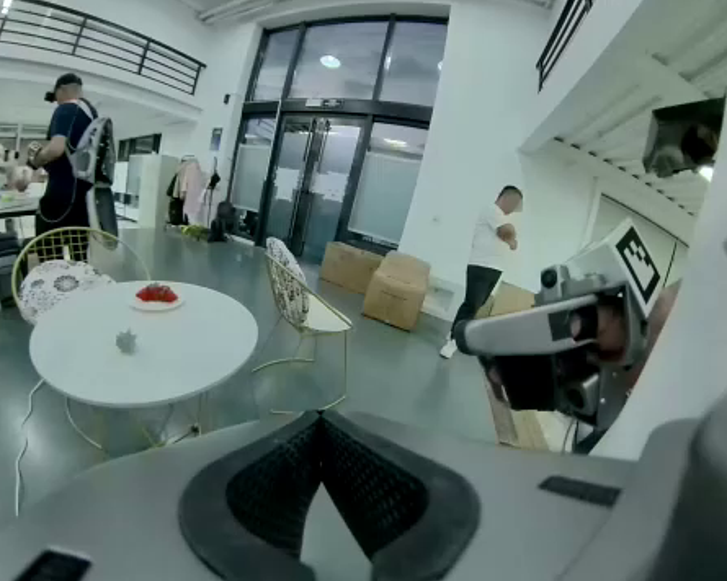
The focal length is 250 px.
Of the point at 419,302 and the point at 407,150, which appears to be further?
the point at 407,150

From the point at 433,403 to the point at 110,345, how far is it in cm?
172.4

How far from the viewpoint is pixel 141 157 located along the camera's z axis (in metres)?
3.522

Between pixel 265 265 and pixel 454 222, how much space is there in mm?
2658

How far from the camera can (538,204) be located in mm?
2809

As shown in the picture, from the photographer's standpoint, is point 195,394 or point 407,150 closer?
point 195,394

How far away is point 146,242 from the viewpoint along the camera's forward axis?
2927 millimetres

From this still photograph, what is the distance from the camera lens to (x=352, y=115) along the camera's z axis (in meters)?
3.425

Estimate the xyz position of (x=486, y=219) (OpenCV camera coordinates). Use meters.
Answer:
(1.207, -0.682, 2.322)

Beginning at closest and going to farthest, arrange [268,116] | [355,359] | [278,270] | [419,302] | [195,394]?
[195,394] < [278,270] < [355,359] < [419,302] < [268,116]

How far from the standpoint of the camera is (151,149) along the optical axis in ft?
12.497

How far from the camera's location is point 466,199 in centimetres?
303.7

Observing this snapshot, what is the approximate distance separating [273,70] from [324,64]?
1.011 m

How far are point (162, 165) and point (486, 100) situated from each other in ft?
18.142

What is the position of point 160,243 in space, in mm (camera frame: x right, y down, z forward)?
(-3141, -759, 3041)

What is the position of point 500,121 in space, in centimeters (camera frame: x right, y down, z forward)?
(182.6, -211.7, 269.4)

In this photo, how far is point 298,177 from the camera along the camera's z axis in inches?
150.90

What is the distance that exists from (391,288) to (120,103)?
5.375 meters

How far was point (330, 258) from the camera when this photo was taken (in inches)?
132.01

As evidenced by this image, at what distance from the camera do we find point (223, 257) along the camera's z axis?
3.233 meters

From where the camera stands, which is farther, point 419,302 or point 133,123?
point 133,123

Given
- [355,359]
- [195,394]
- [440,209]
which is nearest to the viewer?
[195,394]

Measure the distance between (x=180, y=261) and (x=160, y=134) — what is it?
3.944 metres
